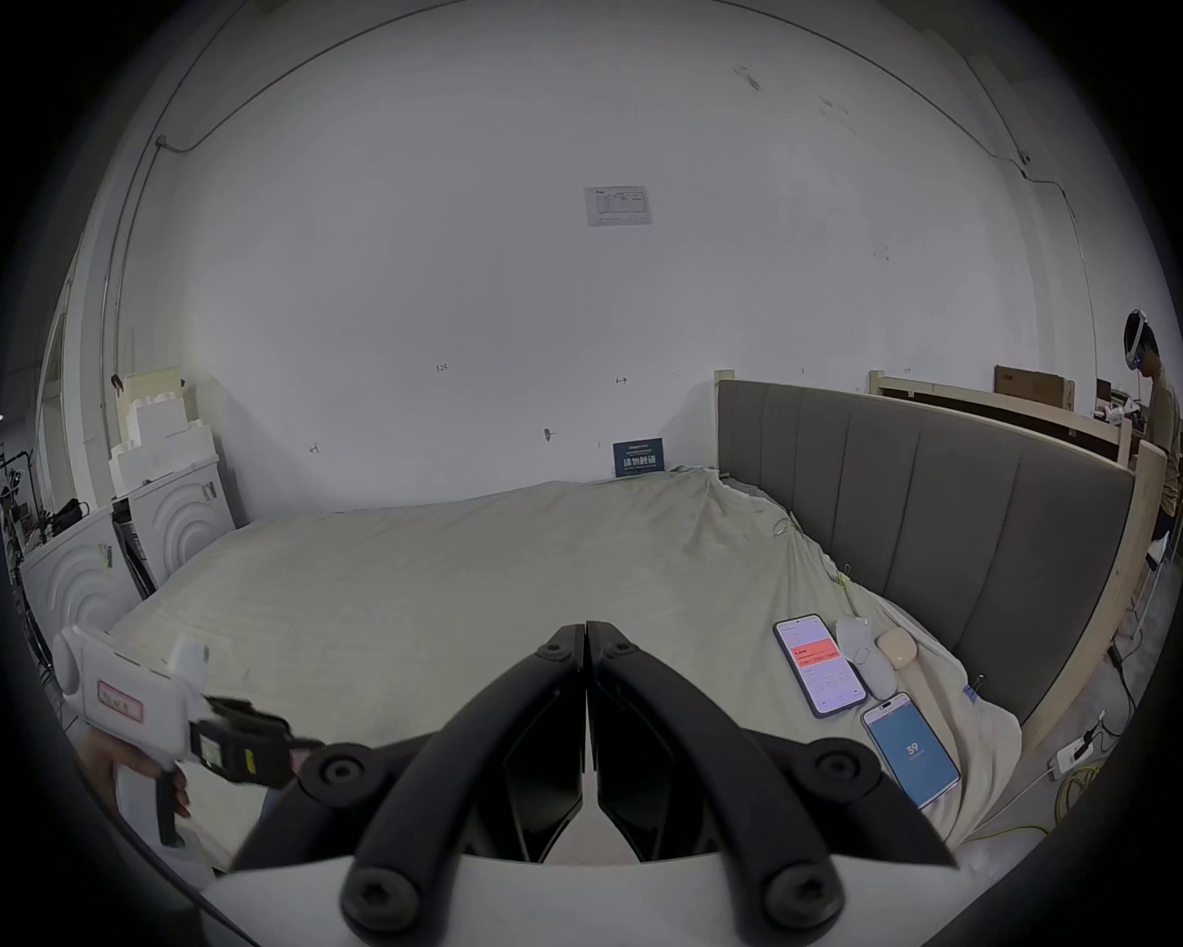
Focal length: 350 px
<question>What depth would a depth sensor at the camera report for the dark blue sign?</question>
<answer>In this image, the depth of the dark blue sign is roughly 123.5 cm.</answer>
